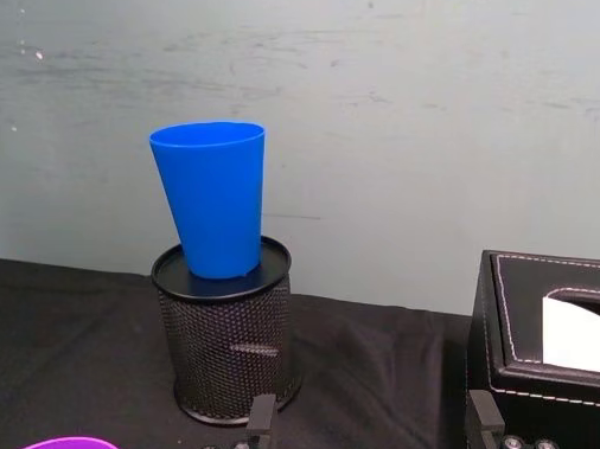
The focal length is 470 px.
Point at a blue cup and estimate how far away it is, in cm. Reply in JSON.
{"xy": [209, 160], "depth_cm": 23.5}
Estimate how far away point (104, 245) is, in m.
0.854
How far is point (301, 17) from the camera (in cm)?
61.3
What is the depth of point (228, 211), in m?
0.254
